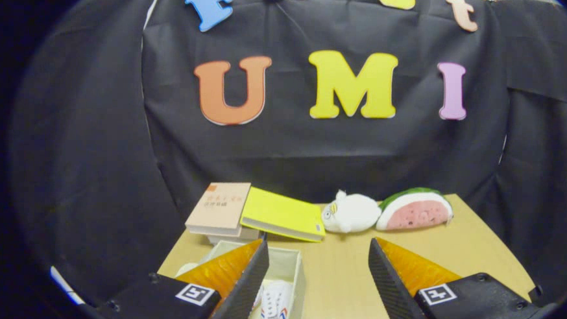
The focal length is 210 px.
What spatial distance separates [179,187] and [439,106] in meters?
1.245

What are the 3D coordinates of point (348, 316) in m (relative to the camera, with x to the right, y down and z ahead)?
(0.117, 0.393, 0.310)

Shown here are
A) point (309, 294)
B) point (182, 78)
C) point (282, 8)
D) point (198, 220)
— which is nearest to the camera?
point (309, 294)

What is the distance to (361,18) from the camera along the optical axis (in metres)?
0.602

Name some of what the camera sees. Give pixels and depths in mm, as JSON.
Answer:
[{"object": "yellow notebook", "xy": [284, 214], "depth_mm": 609}, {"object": "storage box", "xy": [295, 292], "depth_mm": 289}, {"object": "table", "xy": [347, 304], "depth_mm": 345}, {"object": "white plush toy", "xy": [351, 212], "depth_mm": 584}, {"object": "watermelon-slice plush", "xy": [415, 209], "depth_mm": 541}, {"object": "tan book", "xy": [218, 207], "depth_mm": 592}]

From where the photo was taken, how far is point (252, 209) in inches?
22.85

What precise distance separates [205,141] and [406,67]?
88.8 cm

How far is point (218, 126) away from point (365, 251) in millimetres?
732

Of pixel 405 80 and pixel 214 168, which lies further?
pixel 214 168

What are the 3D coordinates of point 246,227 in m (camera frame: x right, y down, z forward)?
(-0.110, 0.215, 0.553)

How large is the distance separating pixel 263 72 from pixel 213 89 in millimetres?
216

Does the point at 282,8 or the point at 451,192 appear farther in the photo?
the point at 451,192

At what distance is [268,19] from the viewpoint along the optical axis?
64.7 cm

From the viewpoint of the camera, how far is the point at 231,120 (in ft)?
2.606

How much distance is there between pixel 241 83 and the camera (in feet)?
2.451

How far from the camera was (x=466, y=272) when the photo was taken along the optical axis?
305 mm

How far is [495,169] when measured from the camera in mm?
727

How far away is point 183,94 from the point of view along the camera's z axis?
30.28 inches
